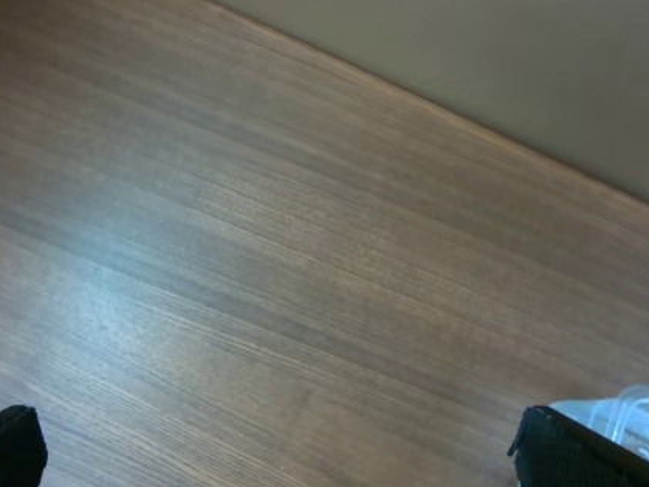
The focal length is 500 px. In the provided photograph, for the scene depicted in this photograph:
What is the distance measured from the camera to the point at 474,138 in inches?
18.72

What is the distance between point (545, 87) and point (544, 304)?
0.583ft

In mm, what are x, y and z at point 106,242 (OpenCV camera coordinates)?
(-181, -1, 404)

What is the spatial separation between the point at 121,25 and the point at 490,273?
0.404 m

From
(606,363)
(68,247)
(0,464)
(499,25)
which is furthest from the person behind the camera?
(606,363)

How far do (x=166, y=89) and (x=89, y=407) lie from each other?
10.99 inches

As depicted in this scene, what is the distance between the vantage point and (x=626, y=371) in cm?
43.6

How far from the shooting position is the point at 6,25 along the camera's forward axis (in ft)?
1.458

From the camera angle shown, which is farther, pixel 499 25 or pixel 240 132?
pixel 240 132

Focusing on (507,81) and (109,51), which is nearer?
(507,81)

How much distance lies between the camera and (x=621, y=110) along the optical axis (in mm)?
400

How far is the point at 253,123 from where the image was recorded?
17.74 inches

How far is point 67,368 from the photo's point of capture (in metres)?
0.373

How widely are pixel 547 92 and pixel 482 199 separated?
10.0 centimetres

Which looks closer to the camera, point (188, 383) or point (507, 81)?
point (188, 383)

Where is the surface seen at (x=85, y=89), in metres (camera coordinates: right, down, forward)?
(-0.215, -0.139, 0.438)

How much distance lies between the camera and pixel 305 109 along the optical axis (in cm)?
46.1

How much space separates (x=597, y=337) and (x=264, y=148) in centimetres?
32.7

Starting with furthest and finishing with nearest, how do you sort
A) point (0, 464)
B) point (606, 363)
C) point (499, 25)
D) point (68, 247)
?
point (606, 363)
point (68, 247)
point (499, 25)
point (0, 464)

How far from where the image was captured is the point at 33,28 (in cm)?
44.7

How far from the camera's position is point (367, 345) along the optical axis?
16.18 inches

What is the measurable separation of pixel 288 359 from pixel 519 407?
19.0 cm

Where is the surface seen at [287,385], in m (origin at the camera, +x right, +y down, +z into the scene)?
(-0.030, 0.112, 0.394)
